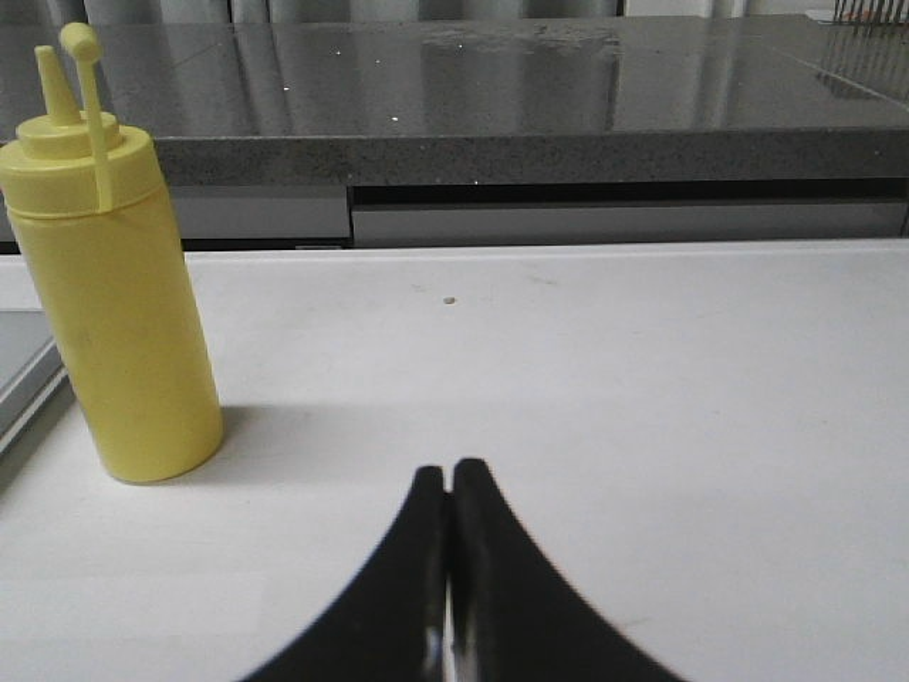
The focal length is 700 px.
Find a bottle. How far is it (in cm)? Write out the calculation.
Location: (121, 304)
Endpoints: (41, 46), (170, 478)
Apparent size = sqrt((170 - 41)**2 + (478 - 46)**2) = 451 px
Actual size ~ 20.1 cm
Depth = focal length * actual size / apparent size = 700 * 20.1 / 451 = 31.2 cm
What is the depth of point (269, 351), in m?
0.456
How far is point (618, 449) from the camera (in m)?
0.368
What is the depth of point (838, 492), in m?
0.338
